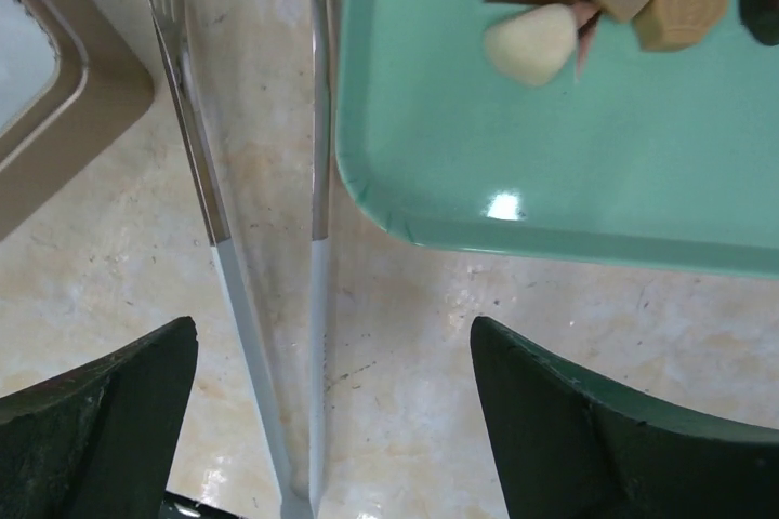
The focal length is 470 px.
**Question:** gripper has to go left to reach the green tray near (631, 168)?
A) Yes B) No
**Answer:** B

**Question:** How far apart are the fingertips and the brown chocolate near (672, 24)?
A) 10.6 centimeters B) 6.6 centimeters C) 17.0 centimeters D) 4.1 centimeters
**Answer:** C

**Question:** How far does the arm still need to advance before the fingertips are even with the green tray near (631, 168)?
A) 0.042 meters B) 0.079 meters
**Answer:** B

